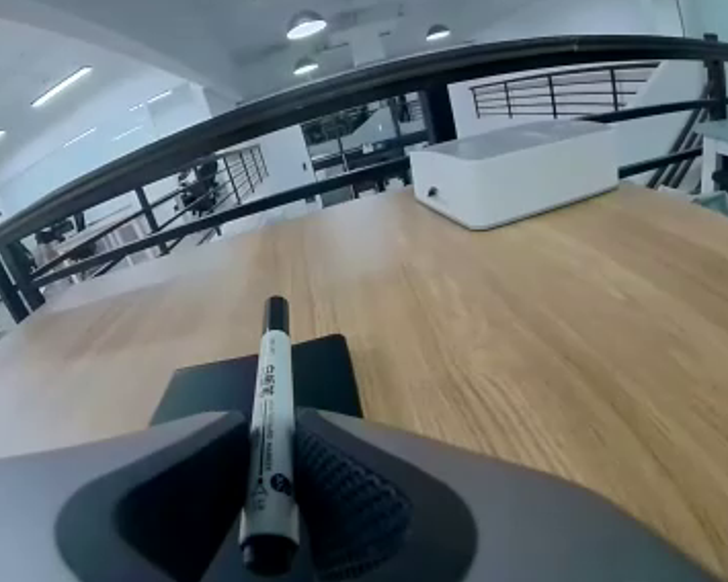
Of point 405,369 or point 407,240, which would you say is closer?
point 405,369

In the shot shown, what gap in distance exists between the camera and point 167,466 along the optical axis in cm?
5.7

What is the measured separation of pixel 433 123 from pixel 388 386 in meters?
0.705

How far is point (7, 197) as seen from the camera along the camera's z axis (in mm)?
3036

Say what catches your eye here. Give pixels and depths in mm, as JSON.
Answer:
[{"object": "black cap", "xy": [275, 314], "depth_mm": 159}]

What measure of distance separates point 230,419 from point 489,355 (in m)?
0.177

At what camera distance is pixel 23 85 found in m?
2.105

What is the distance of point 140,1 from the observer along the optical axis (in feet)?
5.141

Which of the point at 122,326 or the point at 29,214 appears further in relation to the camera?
the point at 29,214

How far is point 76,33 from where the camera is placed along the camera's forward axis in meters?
1.068

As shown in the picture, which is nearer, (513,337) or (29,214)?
(513,337)

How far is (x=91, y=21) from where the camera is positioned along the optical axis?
3.514 ft

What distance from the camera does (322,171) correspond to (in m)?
6.892

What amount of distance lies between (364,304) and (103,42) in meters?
2.882

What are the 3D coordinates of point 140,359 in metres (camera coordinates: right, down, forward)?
(-0.235, 0.081, 0.274)

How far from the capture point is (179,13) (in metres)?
2.334

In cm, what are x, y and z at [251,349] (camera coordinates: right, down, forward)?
(-10.0, 5.5, 26.7)

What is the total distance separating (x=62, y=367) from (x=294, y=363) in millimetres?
335
